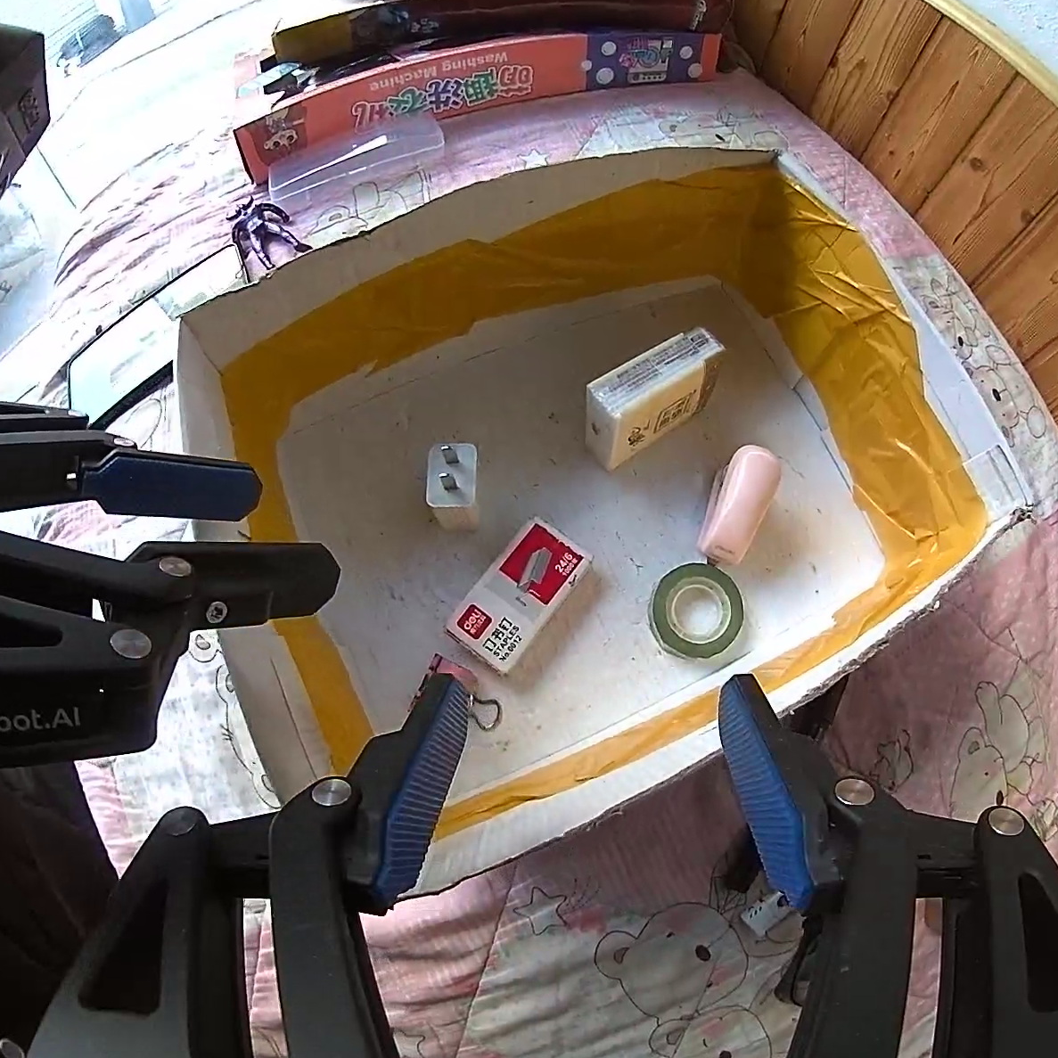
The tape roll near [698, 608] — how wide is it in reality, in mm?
About 48 mm across.
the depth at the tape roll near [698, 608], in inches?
The camera is 10.8 in from the tape roll near [698, 608].
